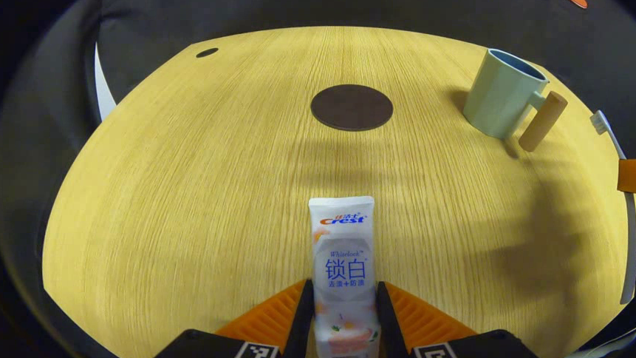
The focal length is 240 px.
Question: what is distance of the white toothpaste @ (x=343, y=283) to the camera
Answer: about 13.9 cm

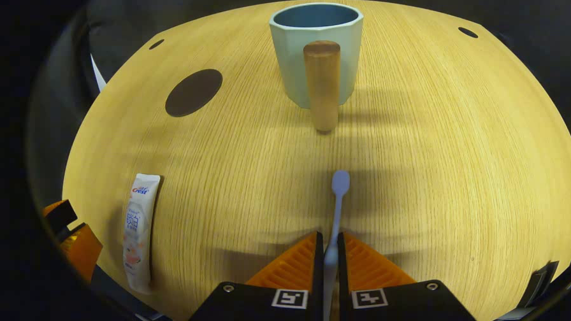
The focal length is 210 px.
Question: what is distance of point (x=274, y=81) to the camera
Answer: about 22.1 cm

